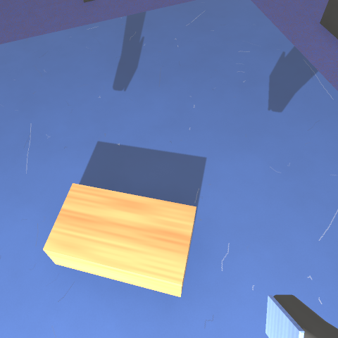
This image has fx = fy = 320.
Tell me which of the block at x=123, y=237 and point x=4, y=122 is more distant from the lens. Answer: Point x=4, y=122 is further away.
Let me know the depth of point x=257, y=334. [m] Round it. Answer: The depth is 0.20 meters.
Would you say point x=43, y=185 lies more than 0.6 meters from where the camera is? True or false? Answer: false
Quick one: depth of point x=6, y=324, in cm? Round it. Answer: Roughly 20 centimeters.
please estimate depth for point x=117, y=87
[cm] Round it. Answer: The depth is 34 centimeters.
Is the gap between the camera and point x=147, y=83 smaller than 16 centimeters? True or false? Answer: false
